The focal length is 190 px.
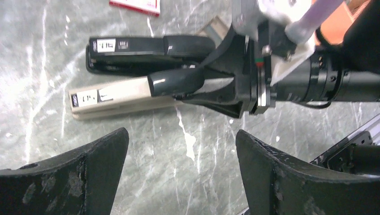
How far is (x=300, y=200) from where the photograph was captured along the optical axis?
0.06 metres

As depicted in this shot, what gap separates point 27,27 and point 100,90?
0.12m

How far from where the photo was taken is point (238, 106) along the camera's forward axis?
0.728ft

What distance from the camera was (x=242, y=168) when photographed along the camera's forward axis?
0.13m

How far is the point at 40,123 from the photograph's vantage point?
0.20 m

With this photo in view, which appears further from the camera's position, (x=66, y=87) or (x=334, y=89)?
(x=66, y=87)

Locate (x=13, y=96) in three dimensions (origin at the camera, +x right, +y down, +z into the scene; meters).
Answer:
(-0.184, -0.012, 0.199)

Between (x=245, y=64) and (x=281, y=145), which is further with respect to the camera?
(x=281, y=145)

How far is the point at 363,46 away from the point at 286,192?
0.436 feet

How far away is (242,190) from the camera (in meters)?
0.30

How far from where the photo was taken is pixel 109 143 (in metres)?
0.12

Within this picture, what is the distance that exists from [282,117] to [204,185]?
7.99 inches

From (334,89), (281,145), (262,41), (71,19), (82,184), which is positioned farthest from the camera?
(281,145)

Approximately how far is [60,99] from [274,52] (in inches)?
8.78

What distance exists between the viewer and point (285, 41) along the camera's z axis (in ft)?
0.38

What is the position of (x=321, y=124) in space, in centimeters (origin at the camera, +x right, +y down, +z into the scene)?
(28.5, 3.4, 41.4)

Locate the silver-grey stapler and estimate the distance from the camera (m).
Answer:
(116, 96), 0.200 m

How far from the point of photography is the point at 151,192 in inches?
9.59
